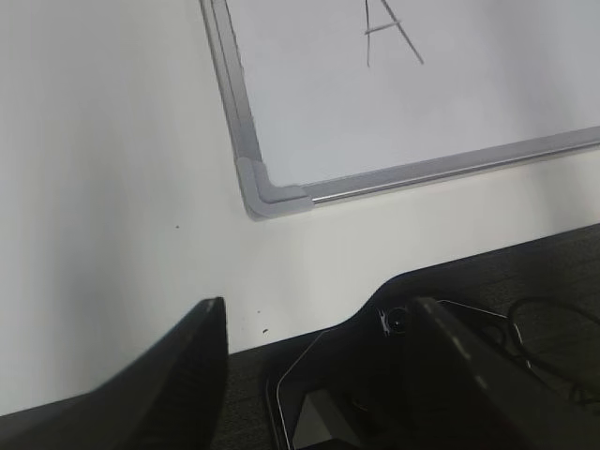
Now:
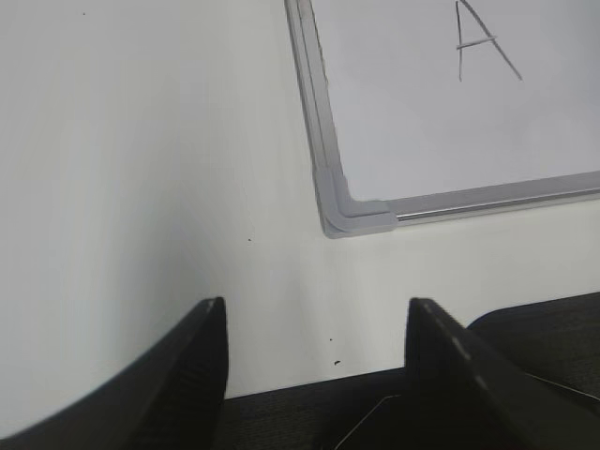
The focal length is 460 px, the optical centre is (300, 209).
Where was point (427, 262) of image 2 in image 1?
[340, 237]
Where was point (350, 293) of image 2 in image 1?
[274, 271]
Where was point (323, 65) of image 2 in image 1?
[239, 52]
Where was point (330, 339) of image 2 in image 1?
[258, 311]
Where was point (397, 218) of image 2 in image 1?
[313, 202]
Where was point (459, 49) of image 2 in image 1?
[367, 34]
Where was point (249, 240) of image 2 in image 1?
[178, 229]
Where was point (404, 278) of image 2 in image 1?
[321, 254]
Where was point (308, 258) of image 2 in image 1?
[235, 242]
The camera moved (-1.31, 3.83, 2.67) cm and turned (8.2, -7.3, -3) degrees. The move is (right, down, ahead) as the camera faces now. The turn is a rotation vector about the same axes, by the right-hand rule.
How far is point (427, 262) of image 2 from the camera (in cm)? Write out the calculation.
Same point in image 1: (340, 237)
Lens distortion: small
Without the rotation = (340, 237) rotated by (-8.2, 7.3, 3) degrees = (398, 309)
Disparity in y = 309 - 262 = 47 px
Pixels from centre = 309 - 209 = 100 px
Depth = (focal length * move down - pixels from centre * move ahead) / disparity = (460 * 3.83 - 100 * 2.67) / 47 = (1761.8 - 267) / 47 = 1494.8 / 47 = 31.8 cm
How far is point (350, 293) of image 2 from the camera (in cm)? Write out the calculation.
Same point in image 1: (274, 271)
Lens distortion: small
Without the rotation = (274, 271) rotated by (-8.2, 7.3, 3) degrees = (328, 340)
Disparity in y = 340 - 293 = 47 px
Pixels from centre = 340 - 209 = 131 px
Depth = (focal length * move down - pixels from centre * move ahead) / disparity = (460 * 3.83 - 131 * 2.67) / 47 = (1761.8 - 349.77) / 47 = 1412.03 / 47 = 30.0 cm
